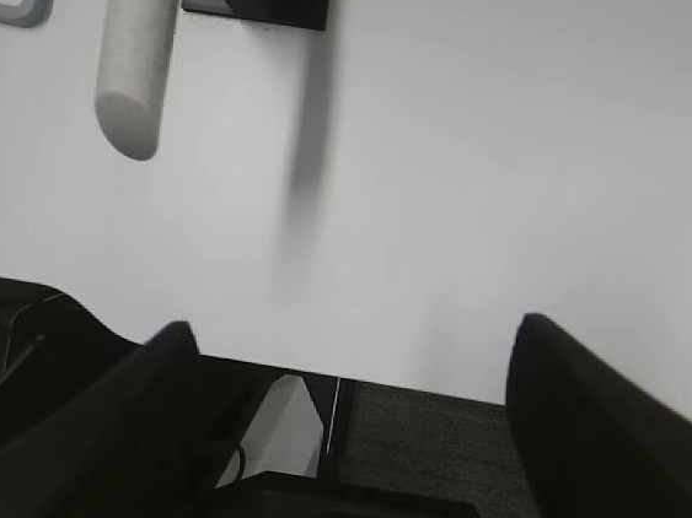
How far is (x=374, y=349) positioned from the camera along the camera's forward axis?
33.8cm

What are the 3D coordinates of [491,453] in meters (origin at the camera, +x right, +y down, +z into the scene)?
(0.251, 0.336, 1.050)

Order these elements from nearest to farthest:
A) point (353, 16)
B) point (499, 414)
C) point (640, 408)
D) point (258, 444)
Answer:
point (640, 408), point (353, 16), point (258, 444), point (499, 414)

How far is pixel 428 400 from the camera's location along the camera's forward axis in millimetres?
1050

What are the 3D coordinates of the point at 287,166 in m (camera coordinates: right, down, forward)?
(-0.033, -0.051, 0.333)

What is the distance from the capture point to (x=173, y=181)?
33.7cm

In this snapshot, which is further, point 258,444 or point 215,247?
point 258,444

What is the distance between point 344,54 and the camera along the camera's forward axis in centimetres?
32.8

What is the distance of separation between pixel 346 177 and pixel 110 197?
131 mm

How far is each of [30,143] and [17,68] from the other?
0.04 meters

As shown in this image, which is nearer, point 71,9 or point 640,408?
point 640,408

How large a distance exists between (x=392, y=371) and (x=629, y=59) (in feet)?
0.70

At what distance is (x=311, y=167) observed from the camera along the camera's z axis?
0.33 meters

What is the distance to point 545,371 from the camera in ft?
0.33

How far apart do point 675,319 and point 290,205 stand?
219 mm

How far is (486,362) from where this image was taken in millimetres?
335

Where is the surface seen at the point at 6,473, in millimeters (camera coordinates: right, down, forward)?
(-39, 24, 71)

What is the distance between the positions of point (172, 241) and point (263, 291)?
0.06 metres

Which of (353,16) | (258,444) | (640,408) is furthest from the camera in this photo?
(258,444)

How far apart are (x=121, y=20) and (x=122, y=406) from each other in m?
0.14

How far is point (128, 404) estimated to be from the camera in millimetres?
86

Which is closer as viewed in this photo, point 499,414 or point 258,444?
point 258,444

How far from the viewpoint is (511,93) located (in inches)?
12.77
